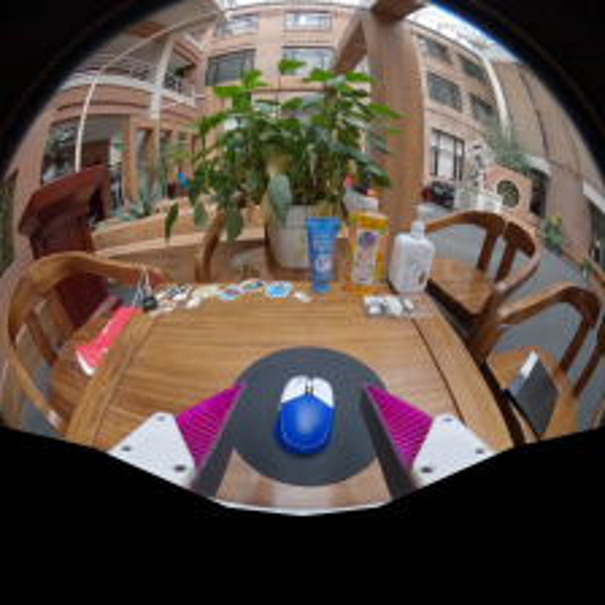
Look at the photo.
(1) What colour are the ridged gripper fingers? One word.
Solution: Magenta
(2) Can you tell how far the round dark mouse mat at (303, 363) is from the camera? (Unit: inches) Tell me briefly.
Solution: Roughly 13.3 inches.
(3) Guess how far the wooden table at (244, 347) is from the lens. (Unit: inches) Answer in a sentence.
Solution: The depth is 14.5 inches.
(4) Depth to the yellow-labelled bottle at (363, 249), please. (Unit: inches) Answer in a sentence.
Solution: The camera is 17.7 inches from the yellow-labelled bottle at (363, 249).
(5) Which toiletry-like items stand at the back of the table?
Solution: A tube, a bottle of liquid and a pump bottle
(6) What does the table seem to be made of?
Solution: Brown wood
